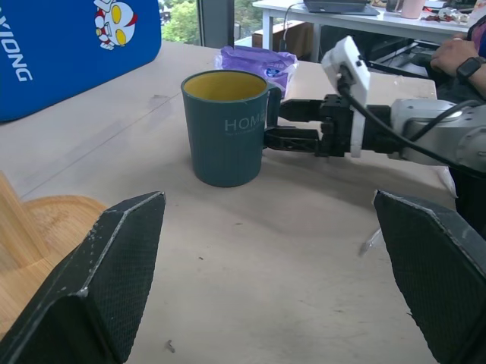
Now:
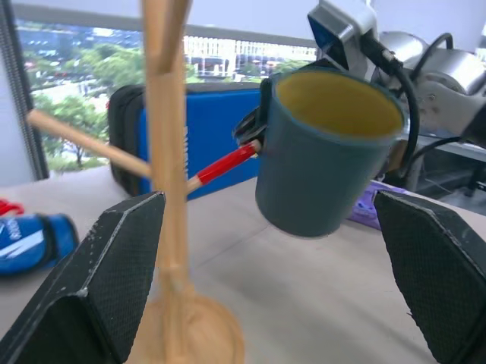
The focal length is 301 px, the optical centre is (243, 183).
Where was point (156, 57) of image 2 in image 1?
out of view
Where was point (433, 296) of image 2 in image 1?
on the gripper
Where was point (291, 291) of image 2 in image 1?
[176, 172]
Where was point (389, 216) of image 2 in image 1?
on the gripper
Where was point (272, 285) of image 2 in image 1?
[155, 171]
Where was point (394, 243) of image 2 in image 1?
on the gripper
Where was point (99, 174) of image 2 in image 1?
out of view
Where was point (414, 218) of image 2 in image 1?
on the gripper
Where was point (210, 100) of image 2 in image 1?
out of view
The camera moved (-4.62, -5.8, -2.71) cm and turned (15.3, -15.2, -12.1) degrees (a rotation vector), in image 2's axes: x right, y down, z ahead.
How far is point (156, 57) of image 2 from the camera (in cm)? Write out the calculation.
Same point in image 1: out of view, so can't triangulate
Depth by eye ≈ 15.9 cm
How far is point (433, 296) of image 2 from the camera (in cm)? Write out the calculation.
Same point in image 1: it moves with the camera, so can't triangulate
Depth by eye ≈ 7.3 cm
